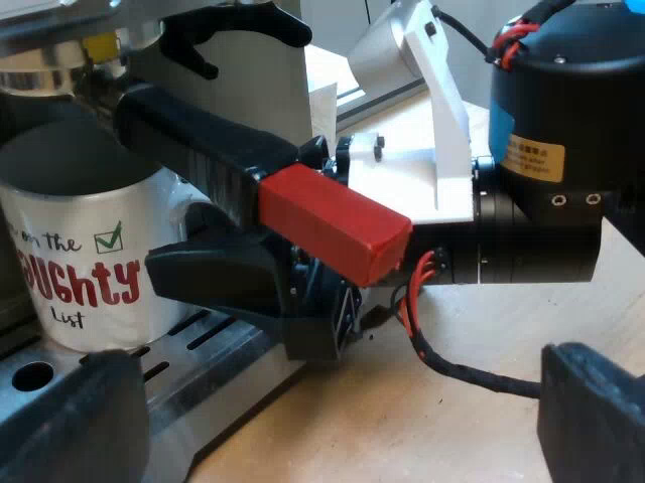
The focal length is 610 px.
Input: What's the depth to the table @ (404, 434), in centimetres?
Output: Estimated at 35.0 centimetres.
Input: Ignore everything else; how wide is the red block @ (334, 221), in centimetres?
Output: About 2.4 centimetres, judging by the image.
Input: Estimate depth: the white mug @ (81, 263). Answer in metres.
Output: Around 0.272 metres.
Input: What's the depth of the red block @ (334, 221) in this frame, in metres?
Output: Roughly 0.176 metres.
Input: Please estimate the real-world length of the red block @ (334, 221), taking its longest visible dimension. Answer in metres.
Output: It measures roughly 0.049 metres.
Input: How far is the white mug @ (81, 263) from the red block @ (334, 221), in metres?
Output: Straight line: 0.147 metres.
